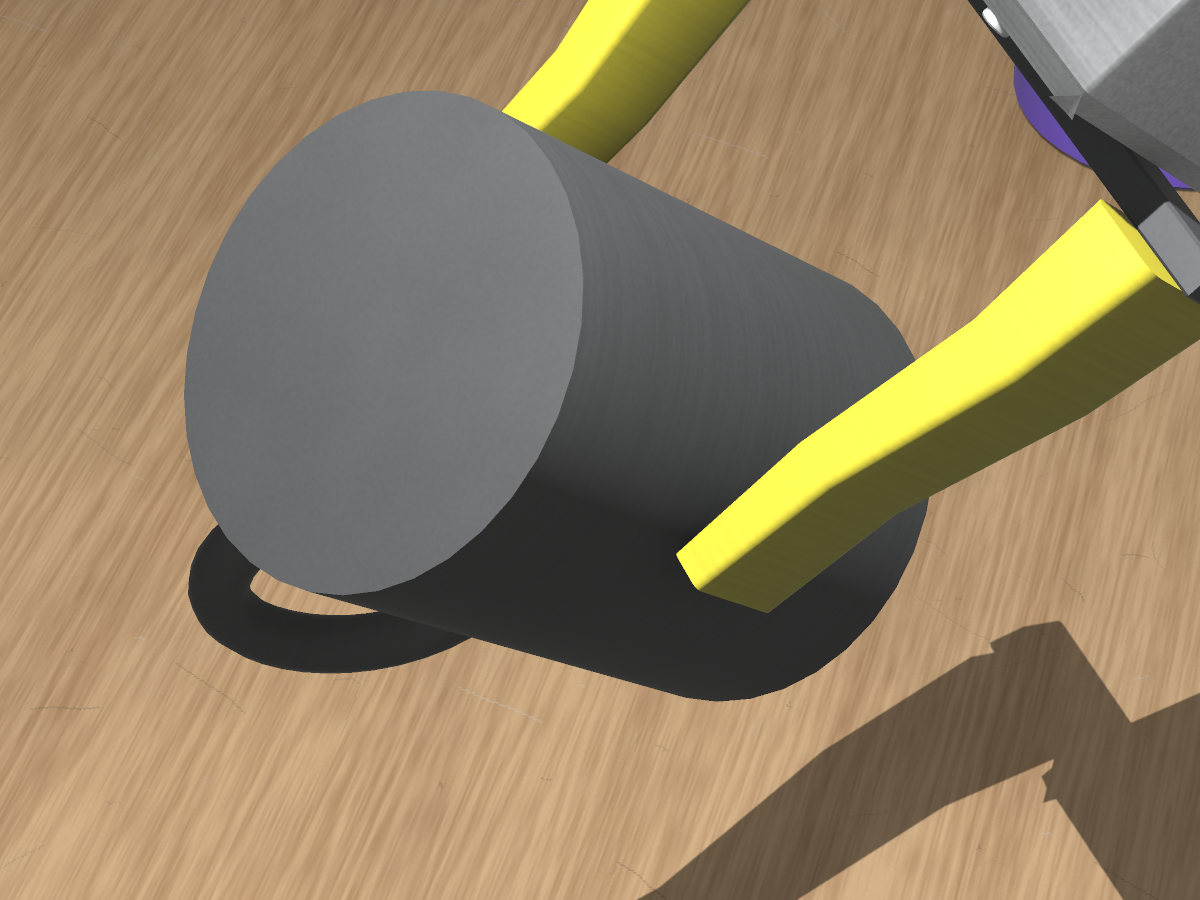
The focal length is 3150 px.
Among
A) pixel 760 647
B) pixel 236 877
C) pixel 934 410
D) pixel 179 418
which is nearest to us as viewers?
pixel 934 410

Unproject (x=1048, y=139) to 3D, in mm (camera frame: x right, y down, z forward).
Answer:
(147, -102, 1034)

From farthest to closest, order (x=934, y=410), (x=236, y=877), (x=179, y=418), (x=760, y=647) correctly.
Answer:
(x=179, y=418), (x=236, y=877), (x=760, y=647), (x=934, y=410)

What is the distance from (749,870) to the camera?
32.27 inches

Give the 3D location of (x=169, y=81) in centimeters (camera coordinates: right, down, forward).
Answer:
(-14.6, -12.5, 106.6)

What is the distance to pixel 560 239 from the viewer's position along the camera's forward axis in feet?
1.450

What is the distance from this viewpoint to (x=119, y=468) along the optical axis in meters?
0.929

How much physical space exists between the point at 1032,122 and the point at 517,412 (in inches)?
24.74

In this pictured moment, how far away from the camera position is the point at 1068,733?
85.3 centimetres

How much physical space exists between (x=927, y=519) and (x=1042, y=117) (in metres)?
0.183

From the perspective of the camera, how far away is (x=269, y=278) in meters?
0.475

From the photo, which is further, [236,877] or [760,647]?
[236,877]

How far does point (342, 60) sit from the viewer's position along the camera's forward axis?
1074 millimetres

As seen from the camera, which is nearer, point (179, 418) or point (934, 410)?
point (934, 410)

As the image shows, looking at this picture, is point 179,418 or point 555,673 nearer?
point 555,673

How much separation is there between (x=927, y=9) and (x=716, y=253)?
0.638 metres

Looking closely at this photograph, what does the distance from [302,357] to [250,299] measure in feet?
0.051

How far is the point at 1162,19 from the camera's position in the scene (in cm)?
41.3

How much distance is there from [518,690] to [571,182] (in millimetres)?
431

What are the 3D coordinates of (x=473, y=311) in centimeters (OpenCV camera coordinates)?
(-1.8, -2.0, 44.9)

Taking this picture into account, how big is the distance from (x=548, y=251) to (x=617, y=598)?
0.057m

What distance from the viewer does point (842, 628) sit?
507 millimetres

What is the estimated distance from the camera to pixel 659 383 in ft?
1.480
